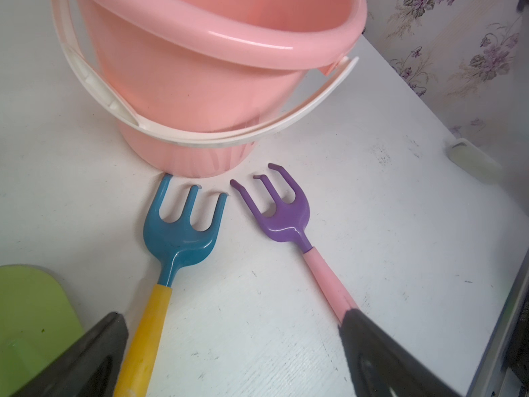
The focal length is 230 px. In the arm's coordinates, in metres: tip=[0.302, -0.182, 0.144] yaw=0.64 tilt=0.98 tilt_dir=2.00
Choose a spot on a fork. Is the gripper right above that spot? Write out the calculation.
Fork: at (283, 226)
Spot straight below the gripper: (193, 320)
Error right in the image ≈ 0.093 m
Error up in the image ≈ 0.088 m
Image right, in the arm's axes = (cos(yaw), sin(yaw)) = (cos(0.64), sin(0.64)) = (0.802, 0.597)
Image up, in the arm's axes = (-sin(yaw), cos(yaw)) = (-0.597, 0.802)
Move = error right × image right + error up × image up = 0.093 × (0.802, 0.597) + 0.088 × (-0.597, 0.802) = (0.022, 0.126) m
Goal = tip + move = (0.302, -0.182) + (0.022, 0.126) = (0.324, -0.056) m
Distance to move = √(0.022² + 0.126²) = 0.128 m
Lined up (within 0.02 m)? 0.128 ≥ 0.02, so no
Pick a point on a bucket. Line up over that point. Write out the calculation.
Bucket: at (166, 33)
Spot straight below the gripper: (193, 320)
Error right in the image ≈ -0.042 m
Error up in the image ≈ 0.103 m
Image right, in the arm's axes = (cos(yaw), sin(yaw)) = (cos(0.64), sin(0.64)) = (0.802, 0.597)
Image up, in the arm's axes = (-sin(yaw), cos(yaw)) = (-0.597, 0.802)
Move = error right × image right + error up × image up = -0.042 × (0.802, 0.597) + 0.103 × (-0.597, 0.802) = (-0.095, 0.058) m
Goal = tip + move = (0.302, -0.182) + (-0.095, 0.058) = (0.207, -0.124) m
Distance to move = √((-0.095)² + 0.058²) = 0.111 m
Lined up before moving (within 0.02 m)? 0.111 ≥ 0.02, so no
